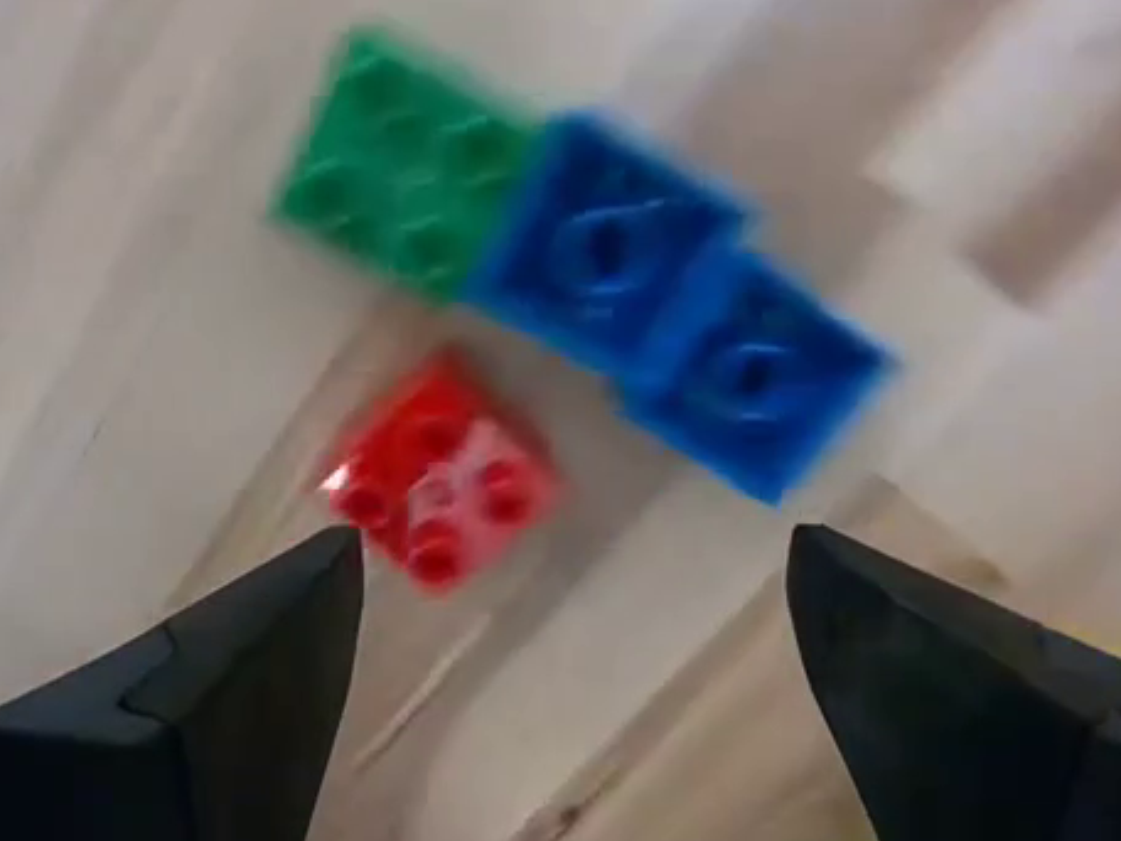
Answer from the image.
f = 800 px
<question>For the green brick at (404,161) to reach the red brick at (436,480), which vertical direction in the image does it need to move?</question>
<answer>down</answer>
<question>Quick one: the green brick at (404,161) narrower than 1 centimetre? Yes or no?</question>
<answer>No</answer>
